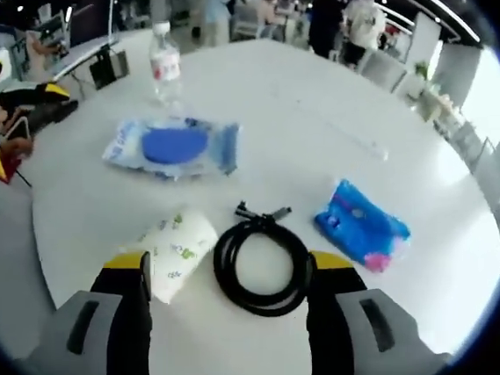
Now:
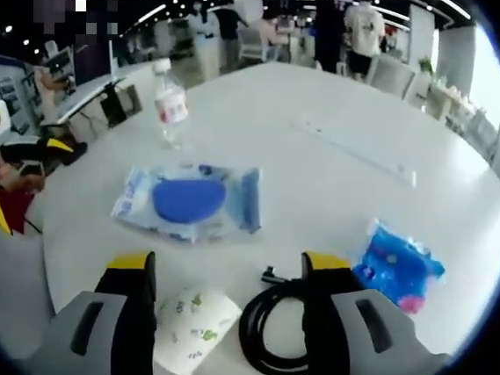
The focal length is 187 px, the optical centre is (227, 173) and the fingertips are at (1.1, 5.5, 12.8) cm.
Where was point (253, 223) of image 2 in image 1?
[230, 165]
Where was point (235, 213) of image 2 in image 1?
[214, 157]
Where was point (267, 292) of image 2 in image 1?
[239, 224]
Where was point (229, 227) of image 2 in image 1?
[209, 168]
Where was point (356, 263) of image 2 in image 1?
[321, 210]
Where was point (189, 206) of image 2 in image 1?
[174, 151]
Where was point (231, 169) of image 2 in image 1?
[215, 123]
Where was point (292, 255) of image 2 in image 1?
[263, 196]
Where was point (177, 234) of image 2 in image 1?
[162, 172]
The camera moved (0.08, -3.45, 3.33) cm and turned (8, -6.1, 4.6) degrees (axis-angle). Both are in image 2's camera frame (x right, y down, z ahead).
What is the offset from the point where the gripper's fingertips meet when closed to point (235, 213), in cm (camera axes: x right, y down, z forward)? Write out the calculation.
Match in image 1: (214, 157)
Lens distortion: small
Without the rotation = (214, 157) rotated by (-8, 6.1, -4.6) degrees = (234, 183)
Shift in y = 183 - 213 = -30 px
Pixels from centre = 183 - 173 = 10 px
Depth = (focal length * move down - pixels from centre * move ahead) / shift = (187 * (-3.45) - 10 * 3.33) / (-30) = (-645.15 - 33.3) / (-30) = -678.45 / (-30) = 22.6 cm
Right of the camera ~ 0.9 cm
Down from the camera ~ 5.0 cm
From the fingertips = (right, down, depth) - fingertips = (0.9, 5.0, 22.6) - (1.1, 5.5, 12.8) = (-0.2, -0.5, 9.8) cm
Would closing now pinch that exact spot? no
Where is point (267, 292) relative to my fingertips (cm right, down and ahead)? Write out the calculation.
Match in image 1: (239, 224)
Lens distortion: too large to triangulate
Depth by eye ~ 15.2 cm
Right of the camera ~ 3.9 cm
Down from the camera ~ 11.5 cm
From the fingertips = (right, down, depth) - fingertips = (3.9, 11.5, 15.2) - (1.1, 5.5, 12.8) = (2.8, 6.0, 2.4) cm
Would closing now pinch that exact spot? no
